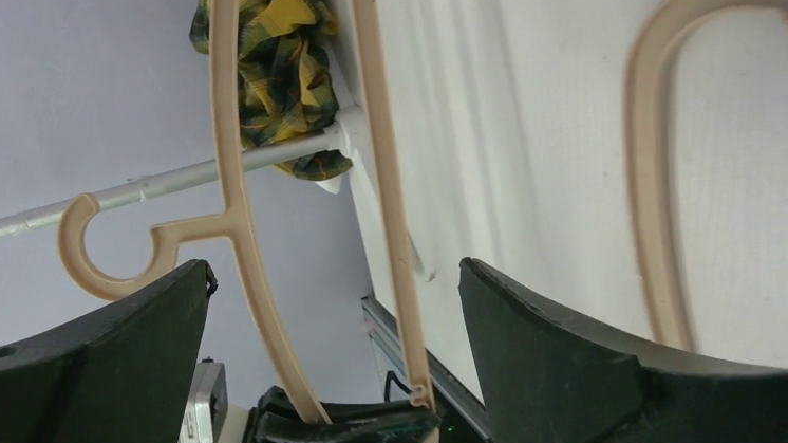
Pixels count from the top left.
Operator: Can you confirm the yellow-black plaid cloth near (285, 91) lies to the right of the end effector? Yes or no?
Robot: no
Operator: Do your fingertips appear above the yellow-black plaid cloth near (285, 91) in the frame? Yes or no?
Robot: no
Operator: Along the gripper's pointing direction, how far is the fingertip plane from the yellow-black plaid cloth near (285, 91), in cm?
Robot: 32.7
